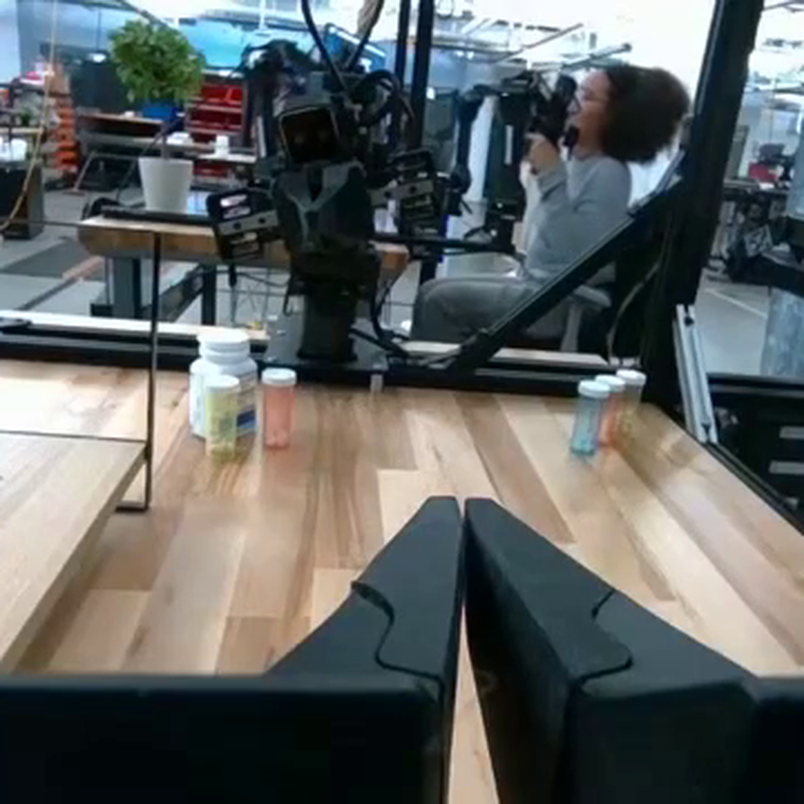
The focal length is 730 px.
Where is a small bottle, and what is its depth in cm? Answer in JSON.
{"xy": [280, 378], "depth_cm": 60.2}
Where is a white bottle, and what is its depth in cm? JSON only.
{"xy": [226, 358], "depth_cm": 59.6}
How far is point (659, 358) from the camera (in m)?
0.78
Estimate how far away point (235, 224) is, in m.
0.68
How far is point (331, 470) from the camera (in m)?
0.57
